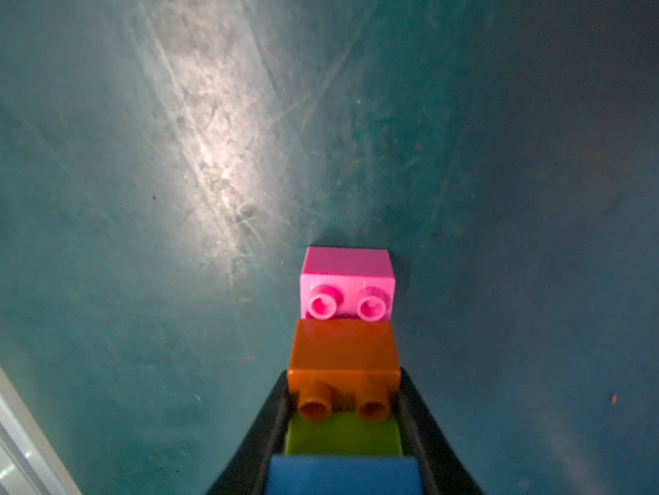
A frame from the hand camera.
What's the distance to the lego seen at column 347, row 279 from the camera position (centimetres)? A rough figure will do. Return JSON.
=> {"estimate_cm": 9}
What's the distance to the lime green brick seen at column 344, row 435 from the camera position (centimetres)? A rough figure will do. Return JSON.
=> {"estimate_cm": 7}
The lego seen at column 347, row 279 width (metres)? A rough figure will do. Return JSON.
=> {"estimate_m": 0.03}
